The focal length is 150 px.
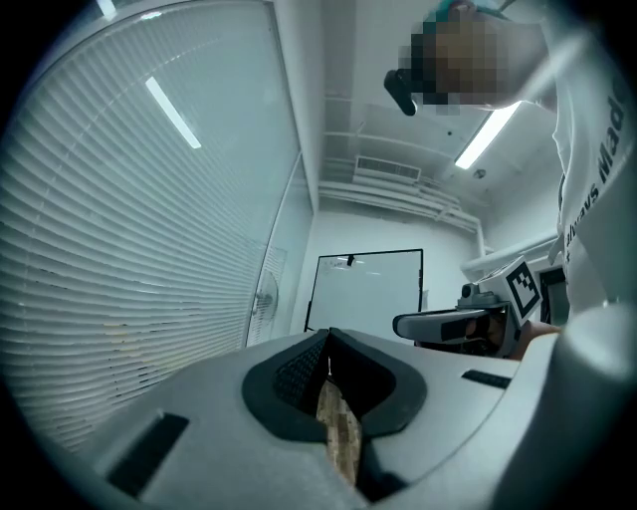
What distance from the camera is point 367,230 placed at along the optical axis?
2.391 metres

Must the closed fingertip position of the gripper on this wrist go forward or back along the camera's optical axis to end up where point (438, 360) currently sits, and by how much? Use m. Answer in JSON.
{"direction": "back", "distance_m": 0.056}

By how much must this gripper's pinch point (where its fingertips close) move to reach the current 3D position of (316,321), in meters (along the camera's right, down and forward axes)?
(-0.073, 0.710, 1.531)

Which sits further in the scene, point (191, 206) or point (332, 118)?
point (332, 118)

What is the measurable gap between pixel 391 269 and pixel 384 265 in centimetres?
7.6

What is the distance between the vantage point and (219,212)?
49.4 centimetres

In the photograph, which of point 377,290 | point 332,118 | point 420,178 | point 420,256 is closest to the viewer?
point 420,256

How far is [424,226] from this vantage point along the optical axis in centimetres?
243.6

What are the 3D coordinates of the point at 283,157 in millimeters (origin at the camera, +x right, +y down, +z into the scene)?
(-259, -653, 893)

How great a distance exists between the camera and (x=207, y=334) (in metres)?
0.488

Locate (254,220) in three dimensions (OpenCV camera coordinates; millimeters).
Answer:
(-353, -180, 739)

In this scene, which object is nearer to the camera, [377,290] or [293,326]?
[377,290]

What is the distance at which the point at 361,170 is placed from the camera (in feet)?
6.114

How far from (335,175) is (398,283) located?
1.948 m

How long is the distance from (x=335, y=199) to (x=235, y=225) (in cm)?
224.6

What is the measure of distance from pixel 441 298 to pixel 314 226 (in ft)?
7.952

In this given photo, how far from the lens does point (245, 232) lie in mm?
685

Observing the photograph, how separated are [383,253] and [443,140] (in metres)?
1.893

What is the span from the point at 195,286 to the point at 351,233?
219.4cm

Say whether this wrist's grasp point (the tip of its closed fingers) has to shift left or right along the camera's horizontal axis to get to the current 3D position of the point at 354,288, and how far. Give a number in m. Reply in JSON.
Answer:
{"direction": "right", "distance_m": 0.317}

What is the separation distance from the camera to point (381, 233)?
7.789 ft

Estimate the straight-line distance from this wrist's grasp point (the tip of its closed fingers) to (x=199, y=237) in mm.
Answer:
535

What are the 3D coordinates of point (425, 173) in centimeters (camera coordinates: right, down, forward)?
(167.7, -131.2, 197.4)

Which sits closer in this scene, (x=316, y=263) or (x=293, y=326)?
(x=293, y=326)

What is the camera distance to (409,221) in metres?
2.461

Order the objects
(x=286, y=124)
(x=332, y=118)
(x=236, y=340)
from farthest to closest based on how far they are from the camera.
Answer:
(x=332, y=118) > (x=286, y=124) > (x=236, y=340)

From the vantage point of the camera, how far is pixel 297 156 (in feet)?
3.684
